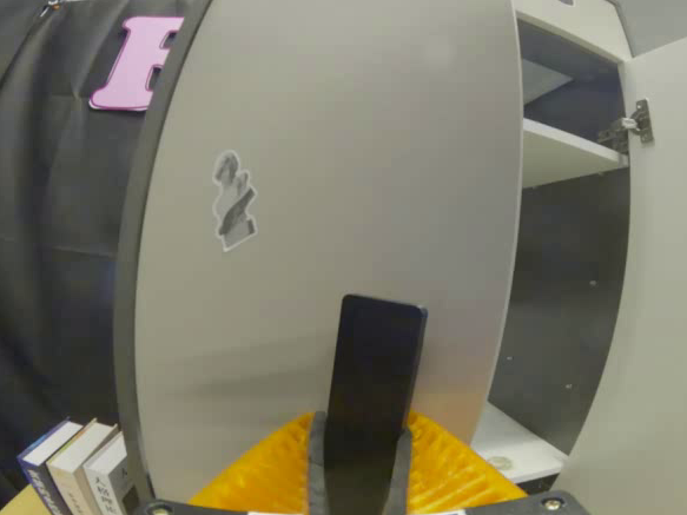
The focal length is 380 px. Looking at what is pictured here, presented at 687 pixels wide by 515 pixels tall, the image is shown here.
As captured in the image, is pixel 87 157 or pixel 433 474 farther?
pixel 87 157

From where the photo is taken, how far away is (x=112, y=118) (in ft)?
0.984

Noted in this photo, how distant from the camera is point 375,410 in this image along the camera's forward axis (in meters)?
0.112

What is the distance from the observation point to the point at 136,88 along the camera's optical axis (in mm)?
298

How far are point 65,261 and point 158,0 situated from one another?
34.6 centimetres

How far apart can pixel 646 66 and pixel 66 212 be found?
479 mm

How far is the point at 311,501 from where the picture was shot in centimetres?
7.6

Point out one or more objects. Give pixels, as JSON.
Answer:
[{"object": "shoe cabinet", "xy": [560, 151]}]

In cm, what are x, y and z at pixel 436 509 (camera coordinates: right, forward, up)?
(2.2, 6.9, -7.0)

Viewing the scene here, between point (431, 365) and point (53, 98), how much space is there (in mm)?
442

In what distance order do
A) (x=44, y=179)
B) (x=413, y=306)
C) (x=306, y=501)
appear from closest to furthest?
(x=306, y=501) → (x=413, y=306) → (x=44, y=179)

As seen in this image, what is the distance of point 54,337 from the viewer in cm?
28.8

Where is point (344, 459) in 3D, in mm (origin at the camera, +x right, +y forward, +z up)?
(0, 113, -79)

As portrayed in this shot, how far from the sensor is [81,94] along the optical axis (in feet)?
0.944

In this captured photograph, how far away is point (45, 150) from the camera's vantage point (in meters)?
0.281

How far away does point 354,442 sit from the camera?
0.113m

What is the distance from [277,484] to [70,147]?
0.381 meters

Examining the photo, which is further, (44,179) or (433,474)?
(44,179)
